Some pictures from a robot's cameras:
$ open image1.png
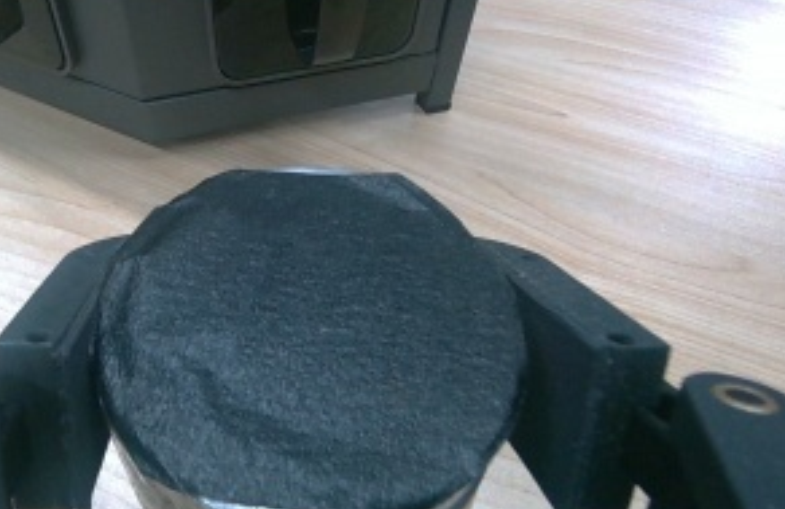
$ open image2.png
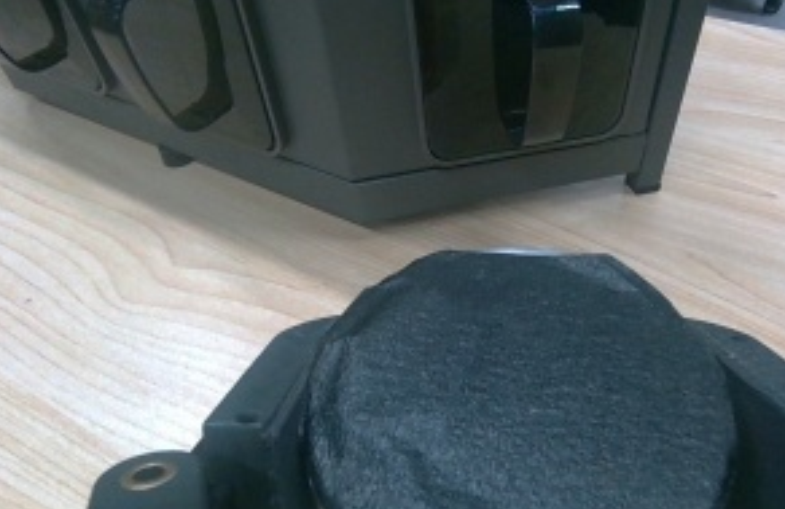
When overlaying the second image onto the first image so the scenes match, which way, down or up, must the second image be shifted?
up
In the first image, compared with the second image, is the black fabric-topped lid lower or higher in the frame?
higher
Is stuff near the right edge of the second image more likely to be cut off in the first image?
no
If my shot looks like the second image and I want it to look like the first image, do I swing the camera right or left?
right
